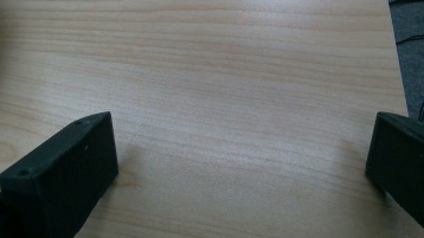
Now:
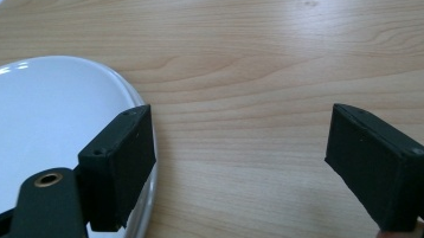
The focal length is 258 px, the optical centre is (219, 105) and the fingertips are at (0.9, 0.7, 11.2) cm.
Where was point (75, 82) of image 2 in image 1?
out of view
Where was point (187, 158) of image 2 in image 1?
[38, 48]
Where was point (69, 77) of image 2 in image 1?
out of view
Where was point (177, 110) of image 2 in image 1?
out of view
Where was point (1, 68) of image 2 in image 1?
out of view
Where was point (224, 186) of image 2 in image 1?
[81, 80]
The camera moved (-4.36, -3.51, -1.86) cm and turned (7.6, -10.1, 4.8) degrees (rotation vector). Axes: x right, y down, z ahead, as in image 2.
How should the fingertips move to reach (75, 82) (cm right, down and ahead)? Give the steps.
Same point in image 1: out of view, so can't triangulate
Estimated depth ≈ 19.3 cm
Right of the camera = (x - centre x) × depth / focal length = (75 - 219) × 19.3 / 258 = -10.8 cm
Down from the camera = (y - centre y) × depth / focal length = (82 - 105) × 19.3 / 258 = -1.7 cm
Offset = (right, down, depth) - fingertips = (-10.8, -1.7, 19.3) - (0.9, 0.7, 11.2) = (-11.7, -2.4, 8.1) cm
Between the fingers? no
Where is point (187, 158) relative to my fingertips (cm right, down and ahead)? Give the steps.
Same point in image 1: (38, 48)
Lens distortion: small
Corrected for the turn = (38, 48) rotated by (-7.6, 10.1, -4.8) degrees = (99, 99)
Parallax in x = 99 - 187 = -88 px
Pixels from centre = 99 - 219 = -120 px
Depth = (focal length × move right - pixels from centre × move ahead) / parallax = (258 × (-4.36) - (-120) × (-1.86)) / (-88) = (-1124.88 - 223.2) / (-88) = -1348.08 / (-88) = 15.3 cm
Right of the camera = (x - centre x) × depth / focal length = (187 - 219) × 15.3 / 258 = -1.9 cm
Down from the camera = (y - centre y) × depth / focal length = (158 - 105) × 15.3 / 258 = 3.1 cm
Offset = (right, down, depth) - fingertips = (-1.9, 3.1, 15.3) - (0.9, 0.7, 11.2) = (-2.8, 2.4, 4.1) cm
Between the fingers? no
